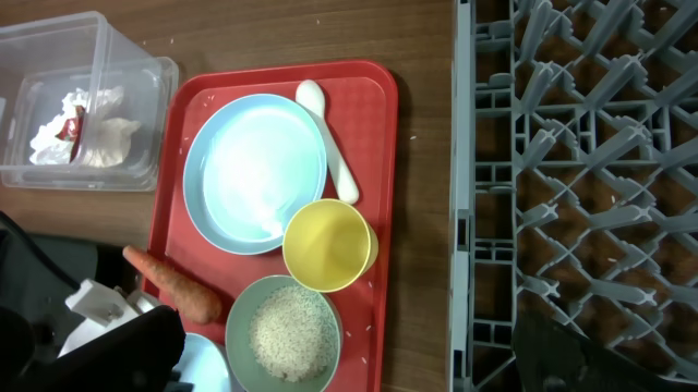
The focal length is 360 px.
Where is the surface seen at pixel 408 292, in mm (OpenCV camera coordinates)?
(62, 95, 345)

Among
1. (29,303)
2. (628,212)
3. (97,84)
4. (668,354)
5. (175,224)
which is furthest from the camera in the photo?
(29,303)

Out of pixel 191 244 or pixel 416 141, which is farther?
pixel 191 244

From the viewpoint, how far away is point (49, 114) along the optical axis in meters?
0.545

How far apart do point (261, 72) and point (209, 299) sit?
0.875 feet

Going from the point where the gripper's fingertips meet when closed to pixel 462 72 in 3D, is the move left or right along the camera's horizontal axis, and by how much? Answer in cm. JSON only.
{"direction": "right", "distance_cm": 8.8}

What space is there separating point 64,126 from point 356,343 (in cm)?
46.4

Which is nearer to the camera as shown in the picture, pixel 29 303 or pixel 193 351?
pixel 193 351

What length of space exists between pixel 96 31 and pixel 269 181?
27.6cm

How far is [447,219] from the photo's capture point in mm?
345

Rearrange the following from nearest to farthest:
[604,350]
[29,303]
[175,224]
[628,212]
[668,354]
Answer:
[604,350], [628,212], [668,354], [175,224], [29,303]

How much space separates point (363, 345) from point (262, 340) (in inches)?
4.08

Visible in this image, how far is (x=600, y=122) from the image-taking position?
310mm

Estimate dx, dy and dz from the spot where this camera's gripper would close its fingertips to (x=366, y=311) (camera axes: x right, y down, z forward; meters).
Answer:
(0.022, 0.082, 0.257)

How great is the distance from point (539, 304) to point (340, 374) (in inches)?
7.74

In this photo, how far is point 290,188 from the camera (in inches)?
15.52

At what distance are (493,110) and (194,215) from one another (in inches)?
13.49

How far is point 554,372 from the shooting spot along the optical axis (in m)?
0.078

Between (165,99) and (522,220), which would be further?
(165,99)

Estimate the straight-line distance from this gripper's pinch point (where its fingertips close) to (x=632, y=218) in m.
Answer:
0.230

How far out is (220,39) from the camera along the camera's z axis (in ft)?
1.538

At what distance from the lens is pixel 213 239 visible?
15.87 inches

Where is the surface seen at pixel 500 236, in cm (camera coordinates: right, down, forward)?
(14.3, 3.9, 32.5)

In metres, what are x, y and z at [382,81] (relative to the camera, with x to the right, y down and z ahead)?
(0.040, -0.122, 0.378)

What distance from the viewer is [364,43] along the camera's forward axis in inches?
15.88

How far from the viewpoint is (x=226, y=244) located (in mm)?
398

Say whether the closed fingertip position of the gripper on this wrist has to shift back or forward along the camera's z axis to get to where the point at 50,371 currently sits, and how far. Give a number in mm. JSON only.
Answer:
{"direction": "back", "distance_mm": 35}
